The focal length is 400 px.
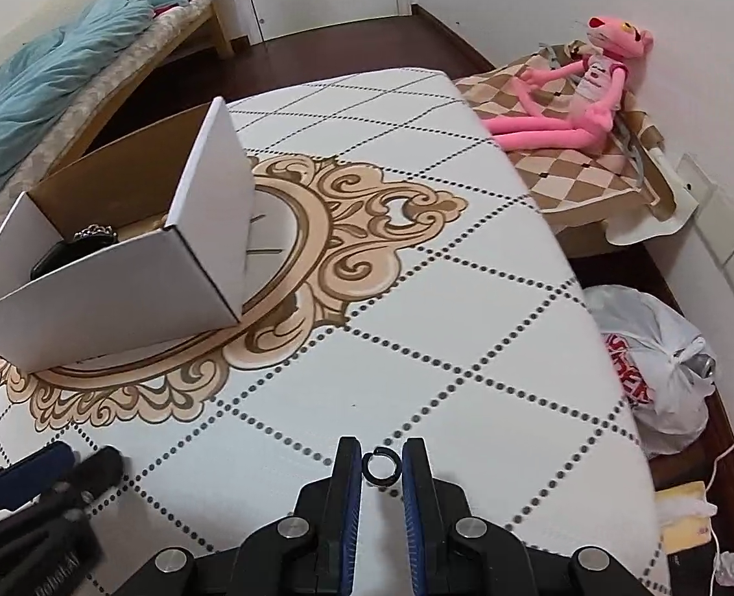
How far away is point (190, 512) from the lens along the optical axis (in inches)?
5.53

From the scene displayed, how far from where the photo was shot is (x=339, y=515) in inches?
3.10

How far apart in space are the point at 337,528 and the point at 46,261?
27.0cm

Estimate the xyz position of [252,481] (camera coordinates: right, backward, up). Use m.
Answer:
(-0.048, -0.147, -0.074)

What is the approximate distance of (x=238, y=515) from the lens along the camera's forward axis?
0.453 feet

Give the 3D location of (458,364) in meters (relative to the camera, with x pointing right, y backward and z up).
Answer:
(0.039, -0.165, -0.028)

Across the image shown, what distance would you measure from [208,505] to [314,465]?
1.99 inches

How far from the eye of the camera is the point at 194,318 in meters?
0.183

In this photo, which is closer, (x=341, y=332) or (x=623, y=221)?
(x=341, y=332)

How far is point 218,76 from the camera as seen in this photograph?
1685mm

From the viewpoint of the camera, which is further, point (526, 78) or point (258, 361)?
point (526, 78)

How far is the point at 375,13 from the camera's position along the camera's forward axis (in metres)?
1.909

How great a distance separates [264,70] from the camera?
63.33 inches

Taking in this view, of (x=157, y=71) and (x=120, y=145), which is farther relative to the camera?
(x=157, y=71)

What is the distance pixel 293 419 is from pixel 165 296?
0.081 m

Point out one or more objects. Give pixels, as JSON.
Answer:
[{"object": "dark ring", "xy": [382, 465]}]

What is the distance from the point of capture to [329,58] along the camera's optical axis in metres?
1.572

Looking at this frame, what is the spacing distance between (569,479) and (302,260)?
0.167m
